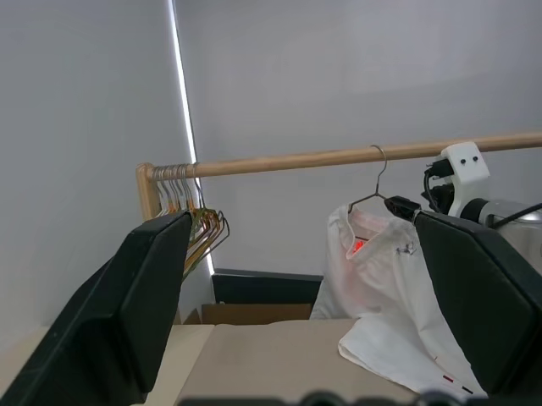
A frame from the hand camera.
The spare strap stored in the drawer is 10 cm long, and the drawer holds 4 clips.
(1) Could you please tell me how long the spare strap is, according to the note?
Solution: 10 cm
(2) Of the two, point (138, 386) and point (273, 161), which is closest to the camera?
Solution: point (138, 386)
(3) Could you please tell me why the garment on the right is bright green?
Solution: It isn't green; it's white.
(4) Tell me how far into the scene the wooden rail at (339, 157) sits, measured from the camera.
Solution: 22.4 in
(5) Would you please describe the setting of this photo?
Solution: It is an indoor space with plain grey walls or panels, where a clothes rail stands above a beige surface.
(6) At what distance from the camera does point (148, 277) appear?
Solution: 2.8 in
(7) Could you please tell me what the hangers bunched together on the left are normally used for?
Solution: They are normally used for hanging up clothes.
